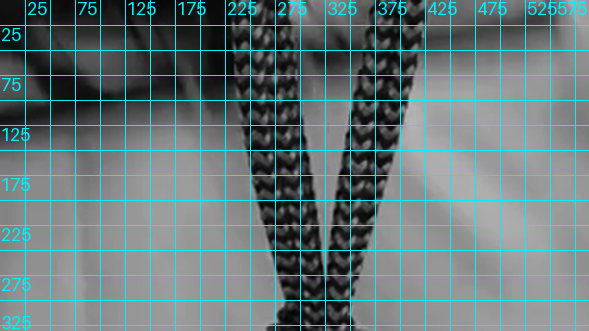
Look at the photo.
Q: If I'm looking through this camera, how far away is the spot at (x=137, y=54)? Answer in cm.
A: Roughly 57.7 cm.
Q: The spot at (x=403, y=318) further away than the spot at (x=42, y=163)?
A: No.
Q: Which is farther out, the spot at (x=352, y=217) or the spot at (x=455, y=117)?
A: The spot at (x=455, y=117).
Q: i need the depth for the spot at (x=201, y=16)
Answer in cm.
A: Roughly 57.7 cm.
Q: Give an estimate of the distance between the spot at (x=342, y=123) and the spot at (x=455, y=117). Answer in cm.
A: Roughly 8.7 cm.
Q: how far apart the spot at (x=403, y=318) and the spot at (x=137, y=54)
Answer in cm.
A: Roughly 36.6 cm.
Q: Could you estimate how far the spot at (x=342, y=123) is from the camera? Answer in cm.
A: Roughly 51.9 cm.
